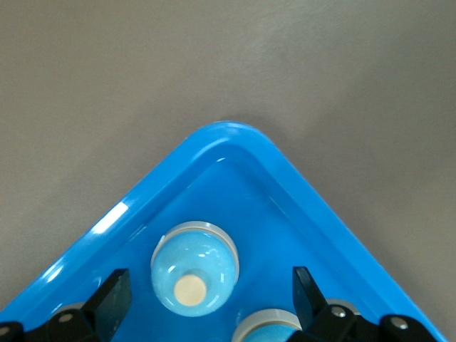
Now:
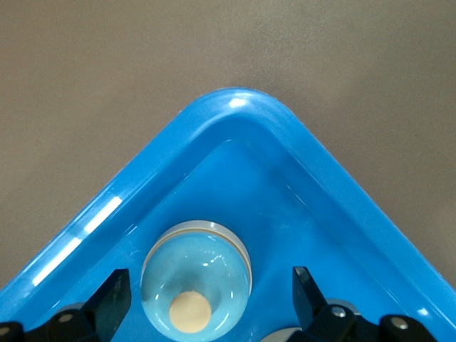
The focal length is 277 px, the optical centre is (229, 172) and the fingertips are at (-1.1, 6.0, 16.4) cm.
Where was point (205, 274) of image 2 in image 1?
[201, 262]
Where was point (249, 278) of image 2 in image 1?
[236, 267]
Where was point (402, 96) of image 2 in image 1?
[360, 126]
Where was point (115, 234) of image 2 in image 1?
[127, 233]
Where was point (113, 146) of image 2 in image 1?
[130, 160]
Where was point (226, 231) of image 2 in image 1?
[219, 230]
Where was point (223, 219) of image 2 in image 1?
[216, 220]
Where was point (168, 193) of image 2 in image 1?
[172, 200]
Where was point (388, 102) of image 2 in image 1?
[349, 130]
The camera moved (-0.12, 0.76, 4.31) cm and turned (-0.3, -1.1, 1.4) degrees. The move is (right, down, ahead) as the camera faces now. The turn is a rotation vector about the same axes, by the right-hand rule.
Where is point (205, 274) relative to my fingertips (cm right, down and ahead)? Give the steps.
In image 1: (201, 262)
Lens distortion: small
Without the rotation = (201, 262) rotated by (0.3, 1.1, -1.4) degrees = (209, 261)
Disparity in y = 261 − 274 = -13 px
Pixels from centre = 261 − 172 = 89 px
Depth = (focal length × move down − pixels from centre × move ahead) / disparity = (277 × 0.76 − 89 × 4.31) / (-13) = (210.52 − 383.59) / (-13) = -173.07 / (-13) = 13.3 cm
Right of the camera = (x − centre x) × depth / focal length = (205 − 229) × 13.3 / 277 = -1.2 cm
Down from the camera = (y − centre y) × depth / focal length = (274 − 172) × 13.3 / 277 = 4.9 cm
From the fingertips = (right, down, depth) − fingertips = (-1.2, 4.9, 13.3) − (-1.1, 6.0, 16.4) = (-0.1, -1.1, -3.1) cm
Between the fingers? maybe
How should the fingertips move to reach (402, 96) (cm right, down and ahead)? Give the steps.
In image 1: (360, 126)
Lens distortion: small
Without the rotation = (360, 126) rotated by (0.3, 1.1, -1.4) degrees = (365, 121)
Disparity in x = 365 − 402 = -37 px
Pixels from centre = 365 − 229 = 136 px
Depth = (focal length × move right − pixels from centre × move ahead) / disparity = (277 × (-0.12) − 136 × 4.31) / (-37) = (-33.24 − 586.16) / (-37) = -619.4 / (-37) = 16.7 cm
Right of the camera ≈ 10.6 cm
Down from the camera ≈ -4.6 cm
From the fingertips = (right, down, depth) − fingertips = (10.6, -4.6, 16.7) − (-1.1, 6.0, 16.4) = (11.7, -10.6, 0.3) cm
Between the fingers? no
